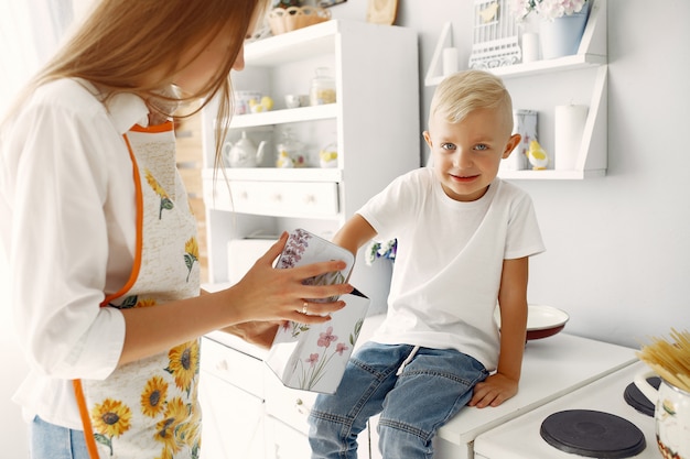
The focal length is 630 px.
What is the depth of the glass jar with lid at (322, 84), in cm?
212.7
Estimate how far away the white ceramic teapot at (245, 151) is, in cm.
247.1
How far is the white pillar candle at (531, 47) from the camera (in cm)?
165.8
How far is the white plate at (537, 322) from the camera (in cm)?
161.4
